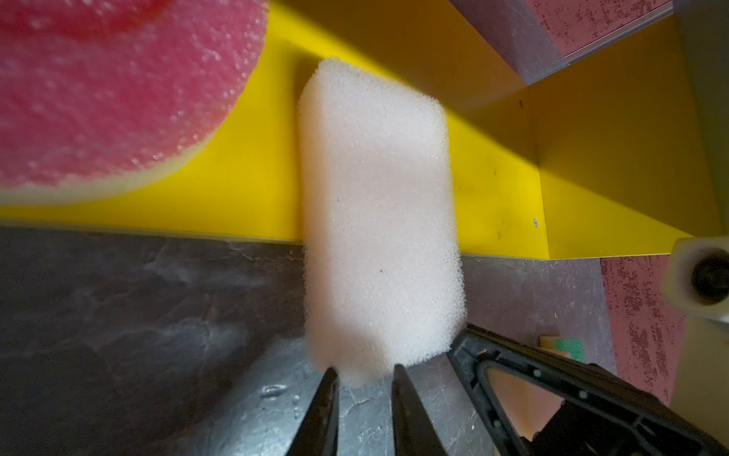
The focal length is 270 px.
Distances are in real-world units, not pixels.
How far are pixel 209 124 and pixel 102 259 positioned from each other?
54 mm

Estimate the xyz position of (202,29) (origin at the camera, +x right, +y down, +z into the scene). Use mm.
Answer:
(-38, -44, 64)

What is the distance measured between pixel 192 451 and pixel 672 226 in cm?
35.3

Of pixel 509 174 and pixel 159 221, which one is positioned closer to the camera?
pixel 159 221

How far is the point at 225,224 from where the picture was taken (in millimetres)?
96

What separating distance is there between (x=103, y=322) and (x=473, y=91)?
267mm

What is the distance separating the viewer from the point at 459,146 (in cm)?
20.5

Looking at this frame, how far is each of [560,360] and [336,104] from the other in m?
0.145

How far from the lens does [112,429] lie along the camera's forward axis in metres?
0.081

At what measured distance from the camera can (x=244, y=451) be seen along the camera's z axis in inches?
3.98

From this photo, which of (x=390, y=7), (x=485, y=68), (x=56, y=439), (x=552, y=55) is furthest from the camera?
(x=552, y=55)

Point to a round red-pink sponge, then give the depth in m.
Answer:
(90, 93), 0.052 m

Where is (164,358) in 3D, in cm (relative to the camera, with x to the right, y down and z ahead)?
(-6.7, 4.1, 9.0)

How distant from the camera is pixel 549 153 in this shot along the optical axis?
304 mm

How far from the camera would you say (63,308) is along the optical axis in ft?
0.255

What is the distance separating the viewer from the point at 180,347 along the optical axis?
93 millimetres

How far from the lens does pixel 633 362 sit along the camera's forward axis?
504 mm

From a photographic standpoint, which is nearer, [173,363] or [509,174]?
[173,363]
